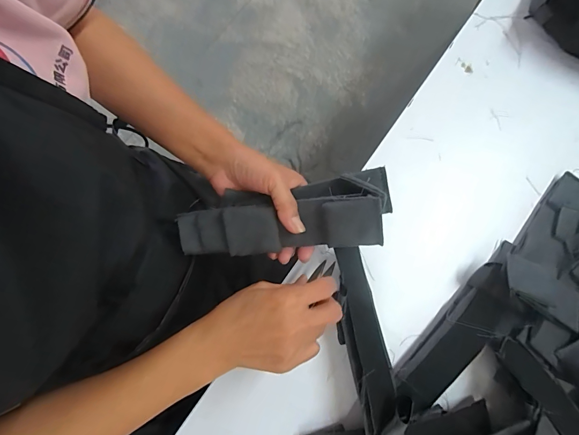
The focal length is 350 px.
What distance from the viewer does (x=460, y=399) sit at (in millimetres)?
377

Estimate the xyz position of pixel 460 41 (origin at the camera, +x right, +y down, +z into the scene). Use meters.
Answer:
(0.243, -0.250, 0.495)

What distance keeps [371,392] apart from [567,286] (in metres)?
0.248

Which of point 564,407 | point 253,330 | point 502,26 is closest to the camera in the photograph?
point 253,330

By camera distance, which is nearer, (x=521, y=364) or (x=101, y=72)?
(x=101, y=72)

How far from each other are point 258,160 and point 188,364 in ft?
0.604

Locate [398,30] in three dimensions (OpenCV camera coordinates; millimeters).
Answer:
(479, -819, 1529)

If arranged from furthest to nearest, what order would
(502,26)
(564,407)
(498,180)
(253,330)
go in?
(502,26) → (498,180) → (564,407) → (253,330)

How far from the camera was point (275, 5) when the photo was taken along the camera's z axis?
151.3cm

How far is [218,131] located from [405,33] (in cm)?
149.8

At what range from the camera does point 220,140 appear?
33.4cm

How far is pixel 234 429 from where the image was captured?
37.9 centimetres

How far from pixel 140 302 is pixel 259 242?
15.6cm

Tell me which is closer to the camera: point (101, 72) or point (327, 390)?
point (101, 72)

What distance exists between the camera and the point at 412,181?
0.449m

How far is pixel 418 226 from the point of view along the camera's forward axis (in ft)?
1.437

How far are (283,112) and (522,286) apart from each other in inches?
46.59

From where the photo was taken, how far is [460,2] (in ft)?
5.249

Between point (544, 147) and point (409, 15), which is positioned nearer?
point (544, 147)

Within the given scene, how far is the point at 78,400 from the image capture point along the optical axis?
26.6cm

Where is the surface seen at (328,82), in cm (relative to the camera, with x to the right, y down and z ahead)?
(15.7, -53.6, 138.8)

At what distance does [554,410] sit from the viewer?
0.323 meters

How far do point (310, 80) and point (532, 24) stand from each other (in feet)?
3.224
